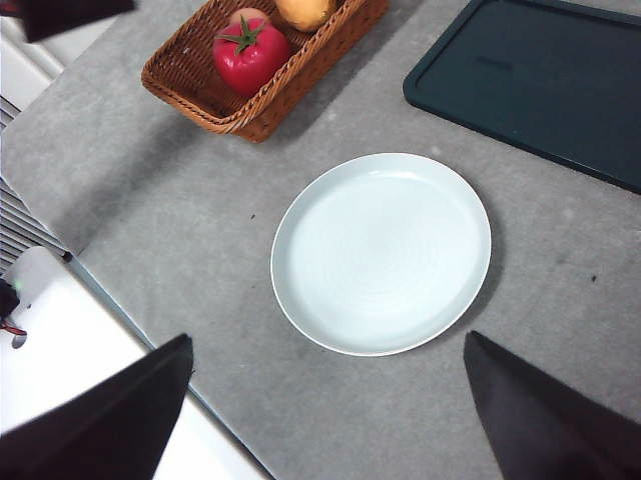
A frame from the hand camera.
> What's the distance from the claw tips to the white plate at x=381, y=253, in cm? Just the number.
26.3
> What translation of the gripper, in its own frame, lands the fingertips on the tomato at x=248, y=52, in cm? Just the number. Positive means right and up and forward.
-8.4, 8.3, 41.1
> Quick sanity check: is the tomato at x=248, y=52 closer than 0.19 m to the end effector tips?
No.
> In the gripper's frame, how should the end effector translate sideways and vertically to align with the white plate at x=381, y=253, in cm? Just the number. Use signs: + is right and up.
4.4, -7.8
